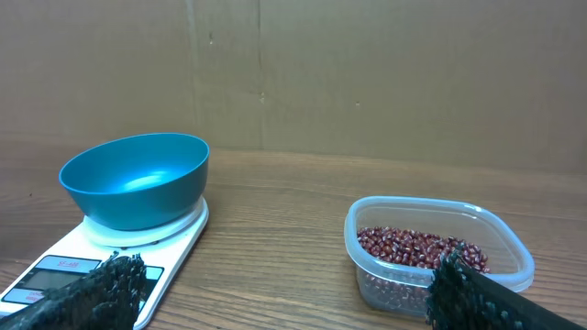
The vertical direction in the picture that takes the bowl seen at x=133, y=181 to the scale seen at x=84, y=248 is down.
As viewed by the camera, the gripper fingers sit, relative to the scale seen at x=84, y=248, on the right.
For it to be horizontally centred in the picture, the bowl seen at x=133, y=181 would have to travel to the right.
